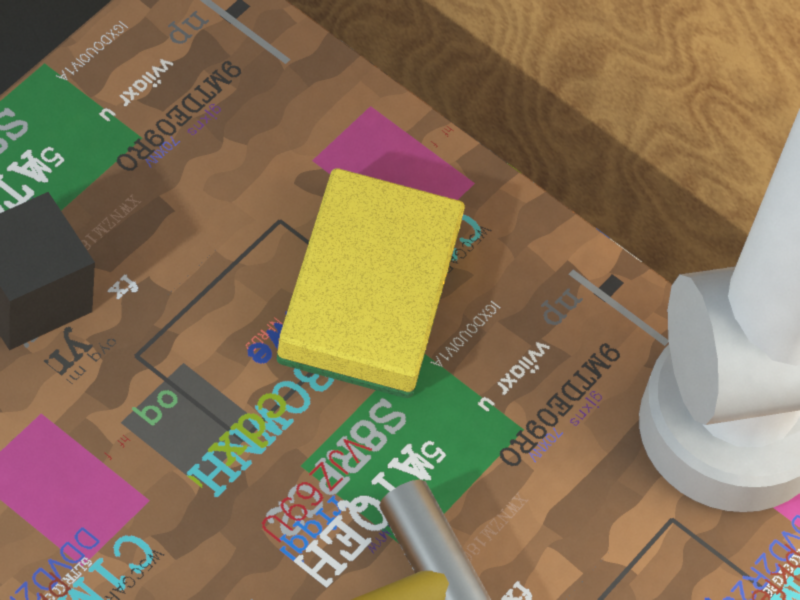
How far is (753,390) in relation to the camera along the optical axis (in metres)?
1.48

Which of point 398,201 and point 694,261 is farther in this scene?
point 694,261

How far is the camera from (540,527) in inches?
61.04

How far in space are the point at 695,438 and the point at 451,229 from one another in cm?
17.4

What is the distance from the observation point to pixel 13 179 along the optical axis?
162.4 centimetres

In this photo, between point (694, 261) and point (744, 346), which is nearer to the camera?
point (744, 346)

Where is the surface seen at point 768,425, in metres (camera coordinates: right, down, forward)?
(0.185, 0.063, 1.530)

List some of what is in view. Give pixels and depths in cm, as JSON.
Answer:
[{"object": "sponge", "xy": [370, 283], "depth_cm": 158.5}]

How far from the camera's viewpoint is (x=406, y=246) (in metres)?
1.60

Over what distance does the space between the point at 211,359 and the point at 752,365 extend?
28.8cm

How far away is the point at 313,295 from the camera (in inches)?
62.10

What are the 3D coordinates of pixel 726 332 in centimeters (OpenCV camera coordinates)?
(15.7, 1.6, 146.9)

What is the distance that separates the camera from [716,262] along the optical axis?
1.75 meters

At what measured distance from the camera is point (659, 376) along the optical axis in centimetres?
156.4

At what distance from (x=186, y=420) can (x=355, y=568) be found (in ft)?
0.39

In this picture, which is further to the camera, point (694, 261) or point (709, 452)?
point (694, 261)

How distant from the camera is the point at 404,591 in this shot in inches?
58.83

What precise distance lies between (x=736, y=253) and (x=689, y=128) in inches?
3.53
